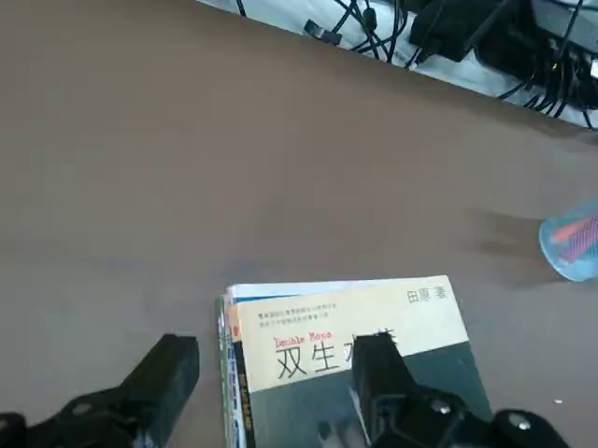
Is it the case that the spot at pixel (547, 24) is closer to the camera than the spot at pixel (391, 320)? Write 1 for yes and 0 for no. 0
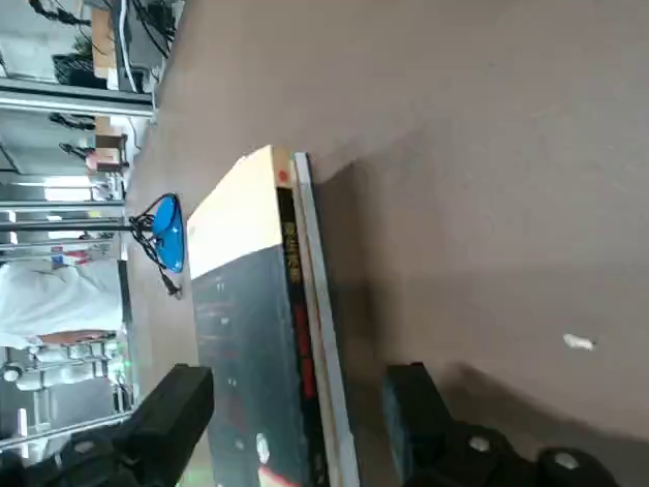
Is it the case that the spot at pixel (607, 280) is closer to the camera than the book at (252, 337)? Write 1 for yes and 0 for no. 1
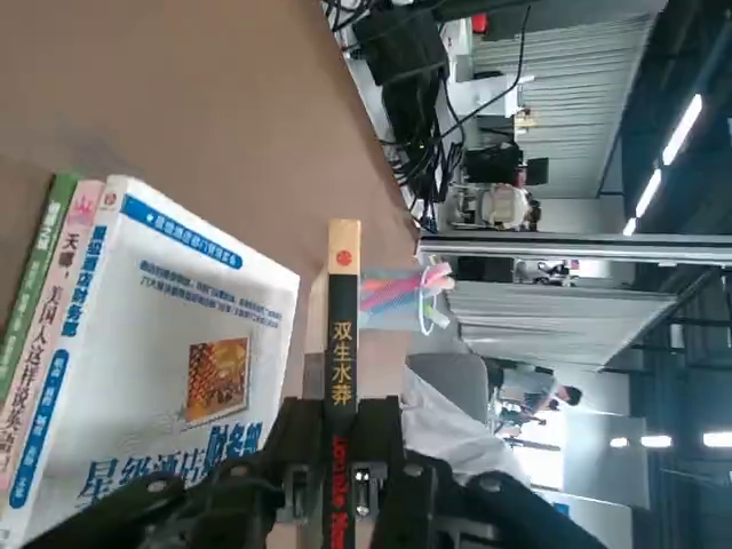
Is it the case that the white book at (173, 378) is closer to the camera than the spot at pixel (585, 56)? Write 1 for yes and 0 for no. 1
